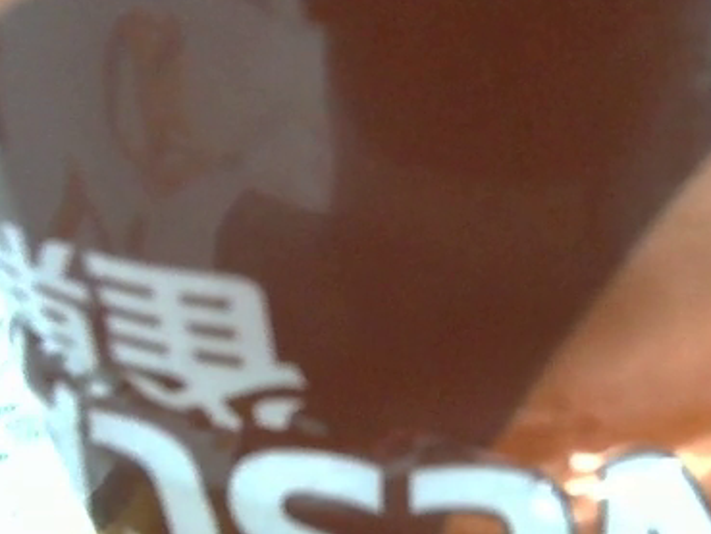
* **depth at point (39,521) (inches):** 8.0
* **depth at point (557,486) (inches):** 1.8
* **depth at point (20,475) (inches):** 8.0
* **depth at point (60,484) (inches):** 8.0
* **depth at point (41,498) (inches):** 8.0
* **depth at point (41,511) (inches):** 8.0
